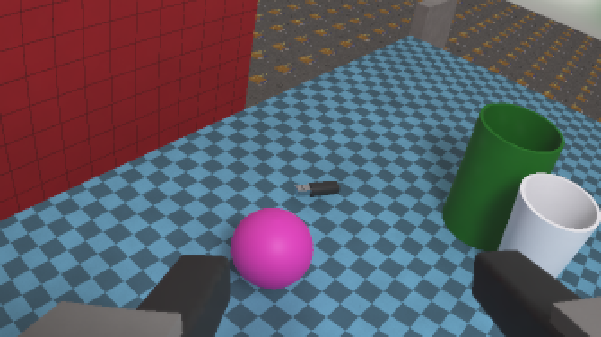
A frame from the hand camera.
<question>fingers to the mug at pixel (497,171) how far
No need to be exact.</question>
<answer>It's 11 inches.</answer>
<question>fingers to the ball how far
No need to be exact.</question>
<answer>It's 8 inches.</answer>
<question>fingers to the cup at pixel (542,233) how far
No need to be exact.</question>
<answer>It's 9 inches.</answer>
